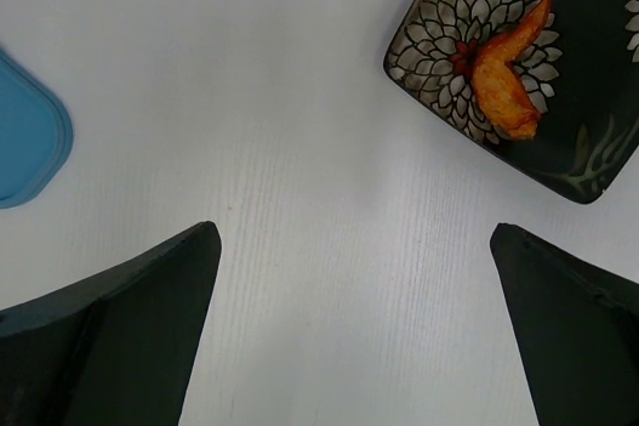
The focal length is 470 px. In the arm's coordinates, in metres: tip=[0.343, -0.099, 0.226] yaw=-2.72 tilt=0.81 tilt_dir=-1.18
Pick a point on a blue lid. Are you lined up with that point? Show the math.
Blue lid: pixel (12, 124)
Going straight down, the gripper lands at: (352, 186)
Error right in the image ≈ -0.253 m
Error up in the image ≈ 0.044 m
Image right, in the arm's axes = (cos(yaw), sin(yaw)) = (cos(-2.72), sin(-2.72)) = (-0.912, -0.409)
Image up, in the arm's axes = (-sin(yaw), cos(yaw)) = (0.409, -0.912)
Move = error right * image right + error up * image up = -0.253 * (-0.912, -0.409) + 0.044 * (0.409, -0.912) = (0.249, 0.063) m
New position = tip + move = (0.343, -0.099) + (0.249, 0.063) = (0.592, -0.036) m
Distance to move = sqrt(0.249^2 + 0.063^2) = 0.257 m
Lined up (within 0.02 m)? 0.257 >= 0.02, so no
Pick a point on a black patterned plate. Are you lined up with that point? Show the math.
Black patterned plate: pixel (606, 124)
Going straight down, the gripper lands at: (352, 186)
Error right in the image ≈ 0.190 m
Error up in the image ≈ 0.049 m
Image right, in the arm's axes = (cos(yaw), sin(yaw)) = (cos(-2.72), sin(-2.72)) = (-0.912, -0.409)
Image up, in the arm's axes = (-sin(yaw), cos(yaw)) = (0.409, -0.912)
Move = error right * image right + error up * image up = 0.190 * (-0.912, -0.409) + 0.049 * (0.409, -0.912) = (-0.153, -0.122) m
New position = tip + move = (0.343, -0.099) + (-0.153, -0.122) = (0.190, -0.221) m
Distance to move = sqrt((-0.153)^2 + (-0.122)^2) = 0.196 m
Lined up (within 0.02 m)? 0.196 >= 0.02, so no
